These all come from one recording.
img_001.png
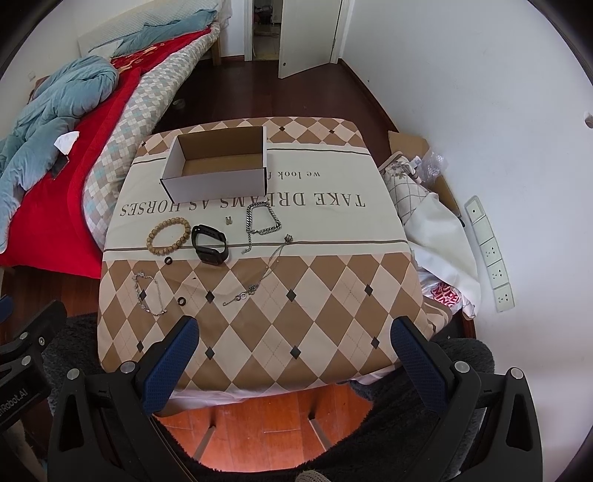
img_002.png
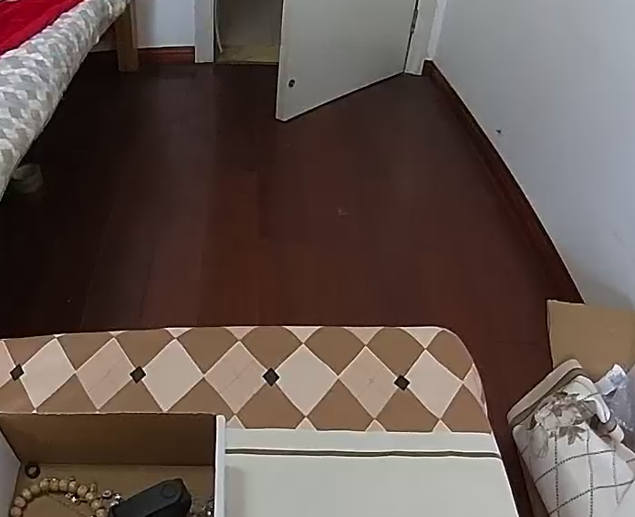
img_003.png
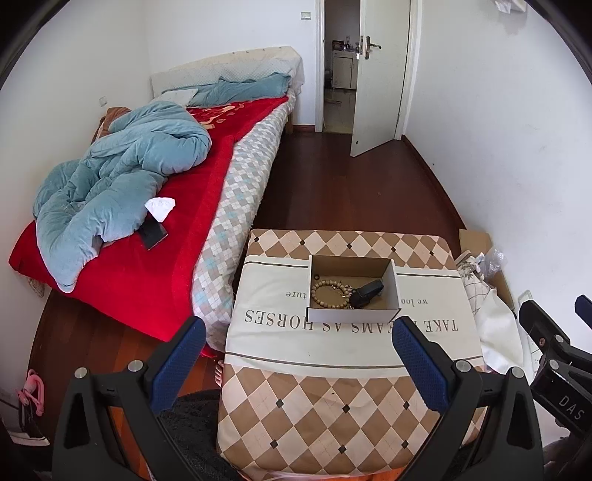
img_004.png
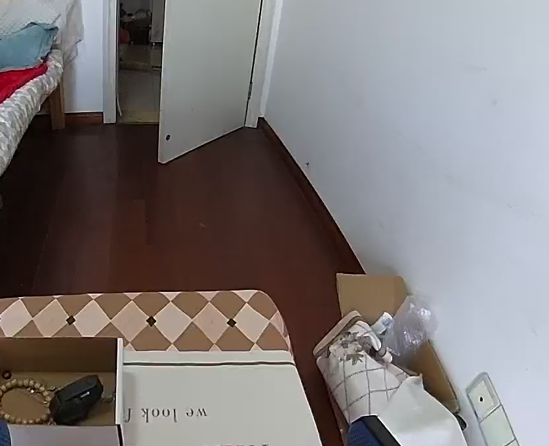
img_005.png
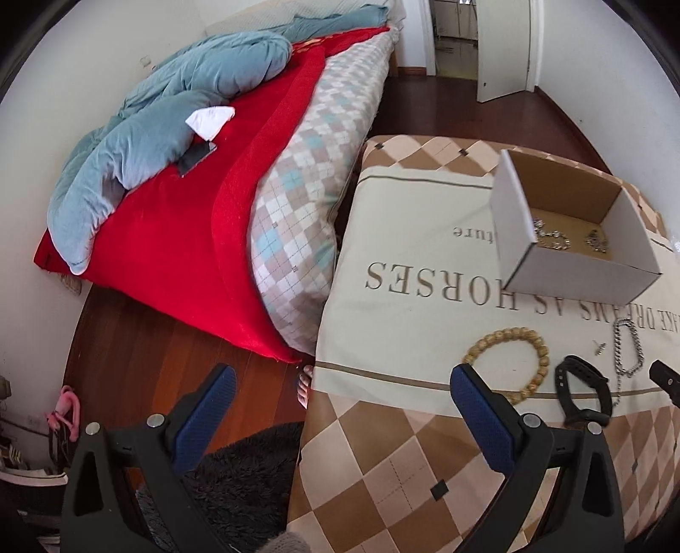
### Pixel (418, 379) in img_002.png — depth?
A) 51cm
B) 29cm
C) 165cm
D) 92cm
A

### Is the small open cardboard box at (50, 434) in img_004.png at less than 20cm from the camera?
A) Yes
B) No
B

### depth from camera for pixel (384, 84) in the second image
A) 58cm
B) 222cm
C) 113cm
B

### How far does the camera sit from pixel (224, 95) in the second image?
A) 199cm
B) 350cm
A

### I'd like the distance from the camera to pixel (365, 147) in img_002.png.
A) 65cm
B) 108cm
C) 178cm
C

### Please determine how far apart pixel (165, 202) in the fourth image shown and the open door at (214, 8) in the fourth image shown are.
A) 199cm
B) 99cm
B

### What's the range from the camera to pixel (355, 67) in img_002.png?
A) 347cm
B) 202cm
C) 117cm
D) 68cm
B

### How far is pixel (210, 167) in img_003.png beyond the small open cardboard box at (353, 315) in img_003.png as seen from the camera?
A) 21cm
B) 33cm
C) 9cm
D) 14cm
B

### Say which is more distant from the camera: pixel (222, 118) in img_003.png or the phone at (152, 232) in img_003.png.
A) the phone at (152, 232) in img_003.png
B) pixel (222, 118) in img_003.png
B

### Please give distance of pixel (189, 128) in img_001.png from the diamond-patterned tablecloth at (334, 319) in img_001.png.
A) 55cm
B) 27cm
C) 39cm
A

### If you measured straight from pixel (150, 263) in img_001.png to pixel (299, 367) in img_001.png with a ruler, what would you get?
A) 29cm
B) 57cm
A

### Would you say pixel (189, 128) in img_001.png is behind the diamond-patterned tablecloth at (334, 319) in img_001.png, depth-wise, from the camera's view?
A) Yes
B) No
A

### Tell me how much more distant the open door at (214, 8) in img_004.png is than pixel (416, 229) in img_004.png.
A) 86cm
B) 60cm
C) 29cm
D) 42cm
B

